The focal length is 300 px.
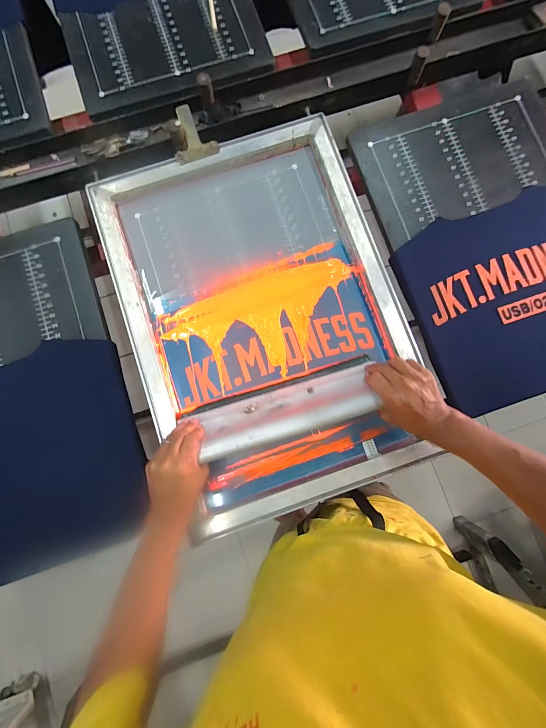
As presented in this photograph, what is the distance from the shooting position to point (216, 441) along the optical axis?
1.422 feet

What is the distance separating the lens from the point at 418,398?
1.326ft

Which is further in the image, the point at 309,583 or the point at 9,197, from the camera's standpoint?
the point at 9,197

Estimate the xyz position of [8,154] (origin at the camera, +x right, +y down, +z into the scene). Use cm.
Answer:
(-50.7, -40.1, 57.1)

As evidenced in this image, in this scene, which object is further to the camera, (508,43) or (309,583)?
(508,43)

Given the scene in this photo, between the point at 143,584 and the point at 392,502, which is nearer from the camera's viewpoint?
the point at 143,584

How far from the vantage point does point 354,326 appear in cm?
54.5

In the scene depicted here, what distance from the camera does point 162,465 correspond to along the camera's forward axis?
39.3cm

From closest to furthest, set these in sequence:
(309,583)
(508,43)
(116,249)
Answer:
(309,583)
(116,249)
(508,43)

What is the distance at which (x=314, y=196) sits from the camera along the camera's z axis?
575 millimetres

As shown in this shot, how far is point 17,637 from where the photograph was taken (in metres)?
1.196

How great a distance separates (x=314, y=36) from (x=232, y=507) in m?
0.929

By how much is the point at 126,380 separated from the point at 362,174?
594mm

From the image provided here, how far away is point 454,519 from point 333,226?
1.261 meters

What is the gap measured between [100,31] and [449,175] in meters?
0.763

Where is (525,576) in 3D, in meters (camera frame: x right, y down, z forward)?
(0.769, 0.647, 0.910)

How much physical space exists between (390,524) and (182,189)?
689mm

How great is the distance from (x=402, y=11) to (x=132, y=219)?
2.283ft

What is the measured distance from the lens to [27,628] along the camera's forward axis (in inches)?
47.38

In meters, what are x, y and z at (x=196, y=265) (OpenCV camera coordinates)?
(-0.145, -0.186, 0.562)

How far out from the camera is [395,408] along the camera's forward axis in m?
0.411

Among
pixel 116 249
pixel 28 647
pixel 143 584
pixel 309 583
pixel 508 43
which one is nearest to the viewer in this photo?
pixel 309 583

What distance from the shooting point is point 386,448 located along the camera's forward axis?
513mm
